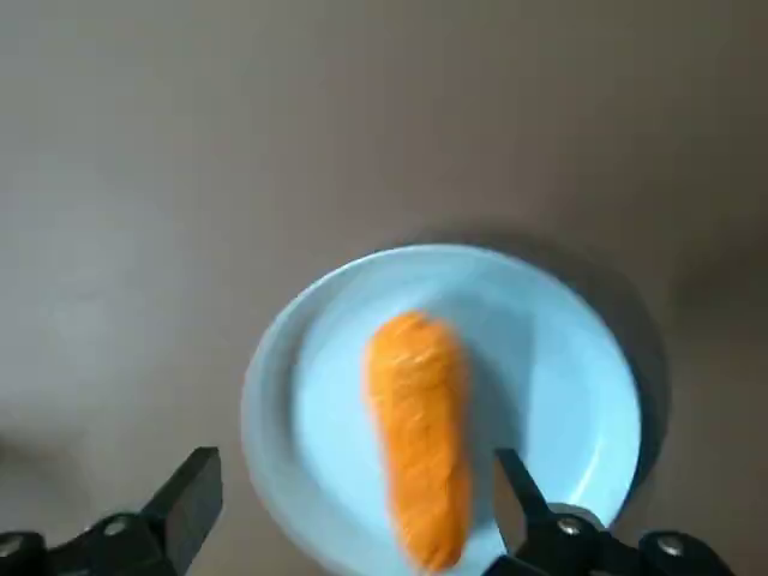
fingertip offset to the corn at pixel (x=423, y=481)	2.5 cm to the right, then 3.8 cm down, then 4.9 cm forward
